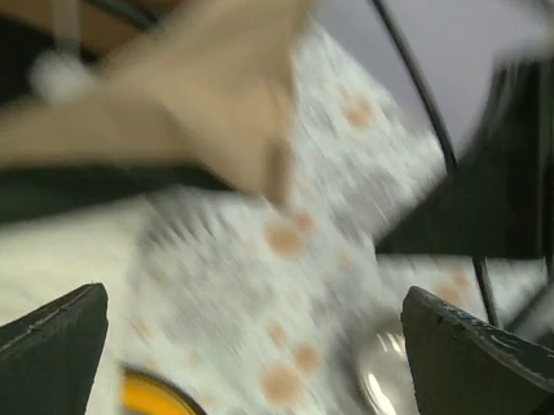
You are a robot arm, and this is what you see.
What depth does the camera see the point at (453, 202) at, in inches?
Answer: 9.8 inches
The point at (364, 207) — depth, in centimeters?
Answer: 66.2 centimeters
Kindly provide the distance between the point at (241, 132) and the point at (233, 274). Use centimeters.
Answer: 26.0 centimeters
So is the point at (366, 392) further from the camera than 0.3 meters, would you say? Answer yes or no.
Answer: yes
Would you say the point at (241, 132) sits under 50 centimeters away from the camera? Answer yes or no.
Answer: yes
